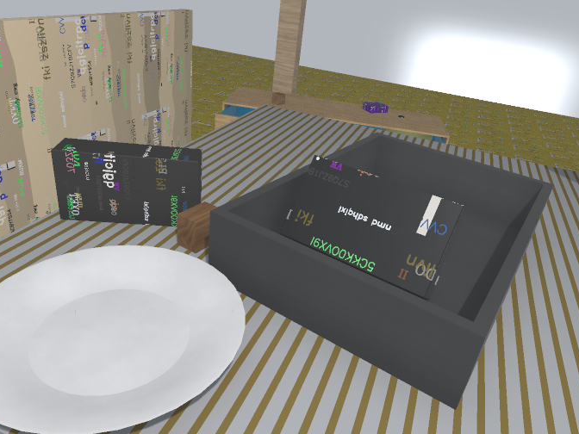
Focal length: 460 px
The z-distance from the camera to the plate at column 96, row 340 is 0.38 m.
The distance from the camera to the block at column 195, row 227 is 0.49 m.
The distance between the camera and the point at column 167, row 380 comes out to 0.34 m.
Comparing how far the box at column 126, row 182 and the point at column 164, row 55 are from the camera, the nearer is the box at column 126, row 182.
